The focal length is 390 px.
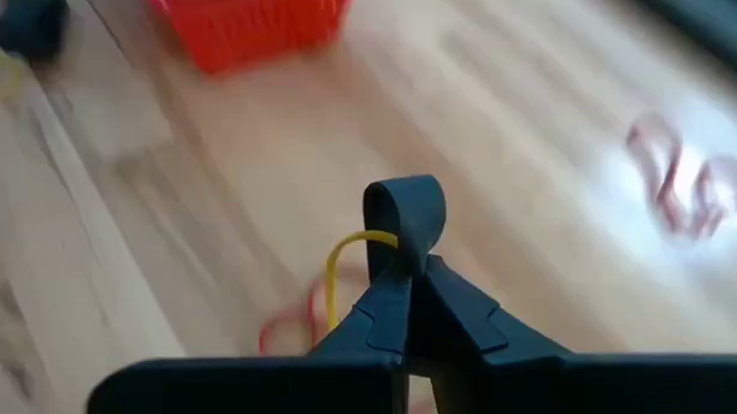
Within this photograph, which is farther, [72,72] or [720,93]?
[720,93]

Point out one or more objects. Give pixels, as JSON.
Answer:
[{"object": "yellow band", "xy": [348, 270]}]

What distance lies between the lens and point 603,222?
0.22 meters

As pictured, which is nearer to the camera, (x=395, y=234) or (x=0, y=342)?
(x=395, y=234)

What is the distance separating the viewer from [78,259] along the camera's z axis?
0.584 feet

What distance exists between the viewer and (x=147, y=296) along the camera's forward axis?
174mm

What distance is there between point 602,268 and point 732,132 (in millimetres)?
170

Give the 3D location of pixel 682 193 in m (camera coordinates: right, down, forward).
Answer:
(0.198, -0.009, 0.237)

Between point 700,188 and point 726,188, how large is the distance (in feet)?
0.07

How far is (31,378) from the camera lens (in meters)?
0.15

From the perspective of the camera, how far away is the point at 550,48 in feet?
0.94

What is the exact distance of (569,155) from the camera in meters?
0.24

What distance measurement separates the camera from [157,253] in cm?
18.4

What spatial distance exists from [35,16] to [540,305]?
0.30 metres

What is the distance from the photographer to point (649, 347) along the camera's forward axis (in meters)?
0.19

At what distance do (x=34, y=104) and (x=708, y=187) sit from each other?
40.0 cm

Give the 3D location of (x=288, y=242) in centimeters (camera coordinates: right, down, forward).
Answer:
(-3.9, 1.7, 19.4)

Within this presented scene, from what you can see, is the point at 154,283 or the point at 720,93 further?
the point at 720,93
